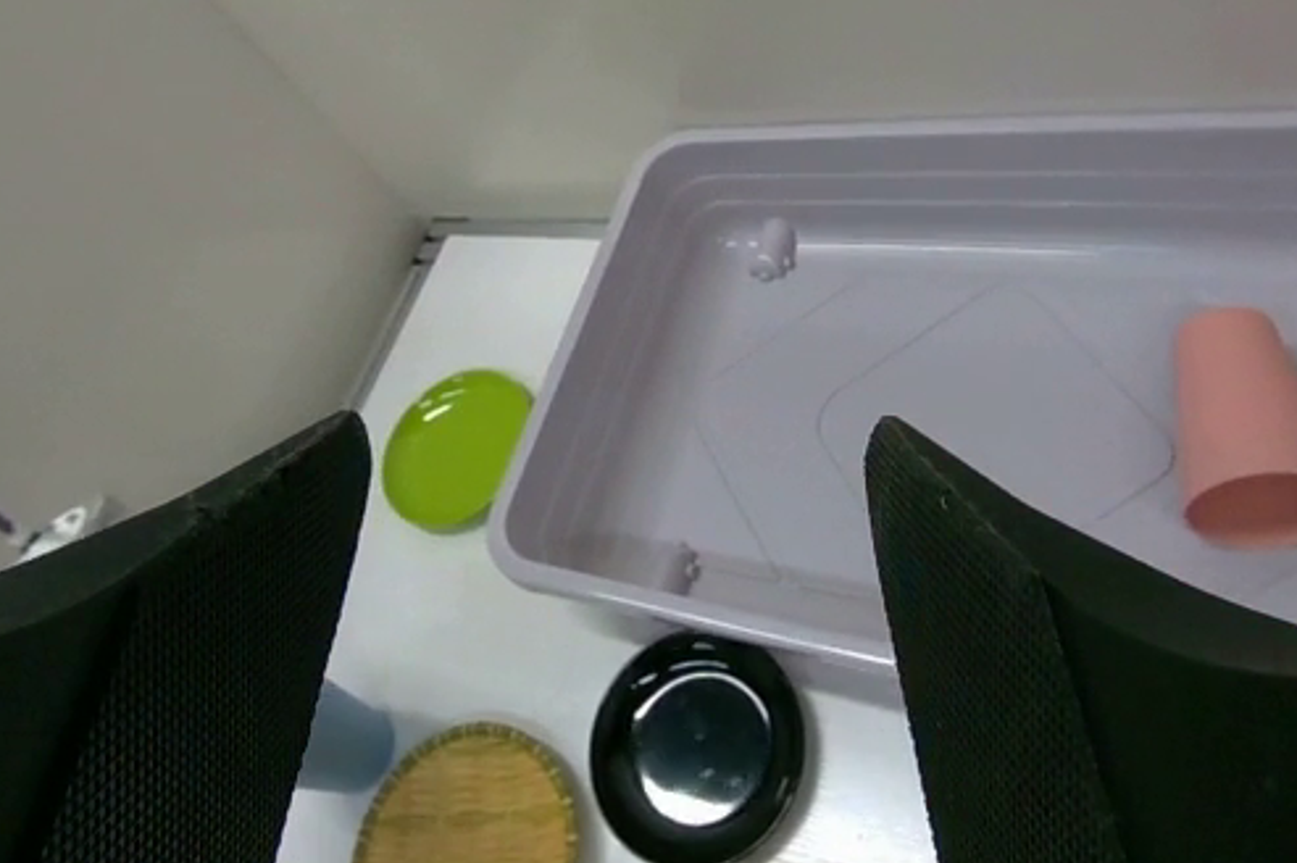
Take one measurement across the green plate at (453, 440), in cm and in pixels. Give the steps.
Actual size ≈ 14.6 cm
Opposite edges: (416, 525), (485, 371)
Size in pixels = sqrt((485 - 416)^2 + (525 - 371)^2) = 169 px
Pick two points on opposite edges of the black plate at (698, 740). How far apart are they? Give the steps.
Actual size ≈ 14.6 cm
Opposite edges: (590, 752), (803, 752)
Size in pixels = 803 - 590 = 213 px
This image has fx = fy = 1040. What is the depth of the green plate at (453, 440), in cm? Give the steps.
Distance from the camera = focal length * actual size / size in pixels = 1040 * 14.6 / 169 = 89.8 cm
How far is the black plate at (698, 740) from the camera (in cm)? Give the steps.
Distance from the camera = focal length * actual size / size in pixels = 1040 * 14.6 / 213 = 71.3 cm
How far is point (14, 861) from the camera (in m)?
0.069
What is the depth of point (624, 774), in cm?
68.4
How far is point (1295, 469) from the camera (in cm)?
56.6
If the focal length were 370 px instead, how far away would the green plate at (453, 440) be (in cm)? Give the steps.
Distance from the camera = focal length * actual size / size in pixels = 370 * 14.6 / 169 = 32.0 cm
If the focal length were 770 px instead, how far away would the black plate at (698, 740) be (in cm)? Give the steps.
Distance from the camera = focal length * actual size / size in pixels = 770 * 14.6 / 213 = 52.8 cm
